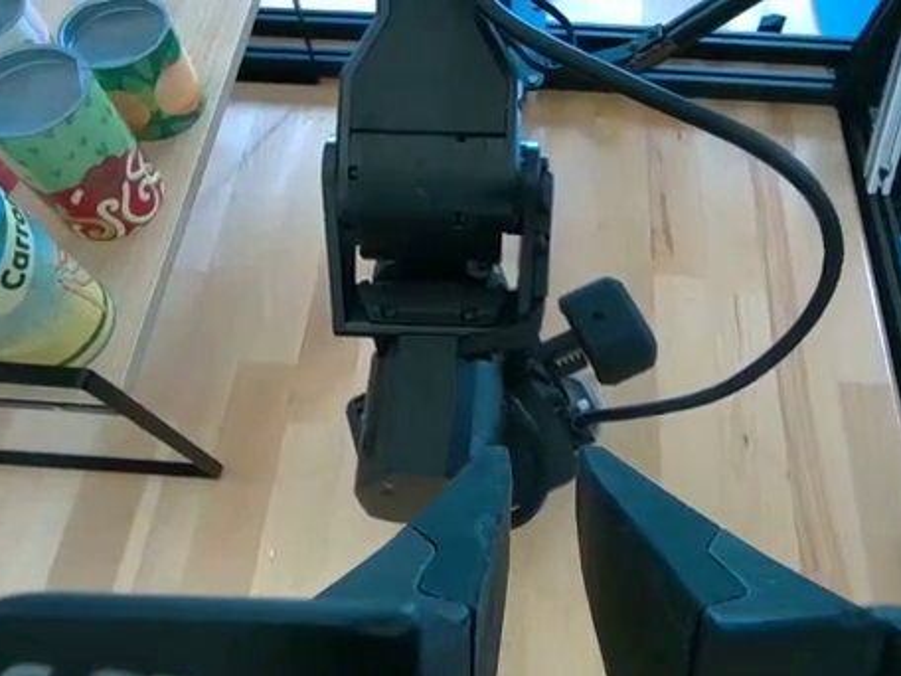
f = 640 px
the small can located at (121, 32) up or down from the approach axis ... up
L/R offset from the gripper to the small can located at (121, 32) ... 22.6 centimetres left
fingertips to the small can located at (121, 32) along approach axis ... 32.6 centimetres
